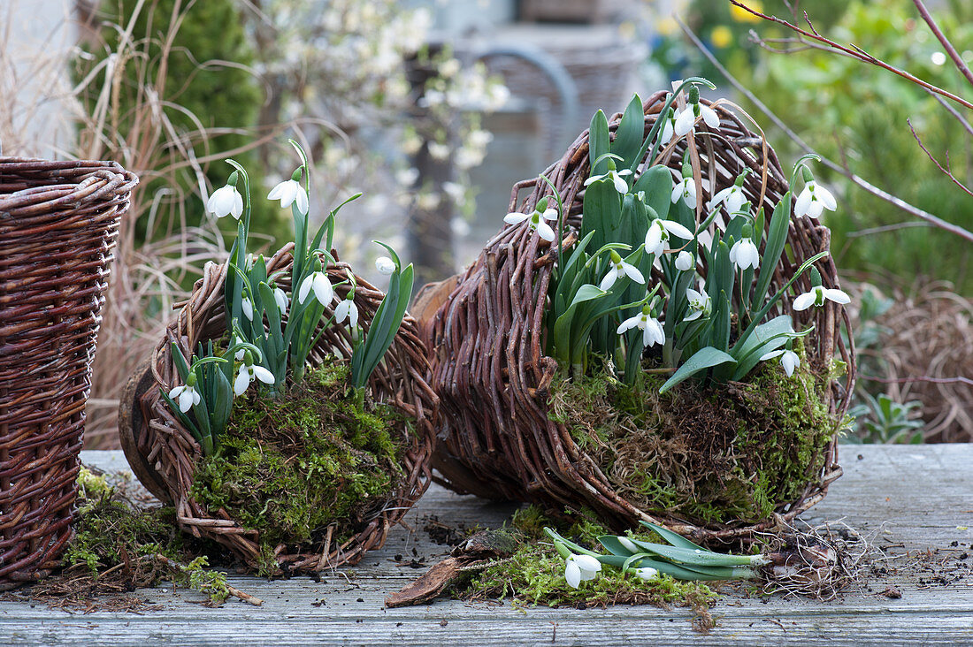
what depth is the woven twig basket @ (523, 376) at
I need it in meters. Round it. Its depth is about 0.64 m.
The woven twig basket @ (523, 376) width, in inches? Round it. I'd say 9 in.
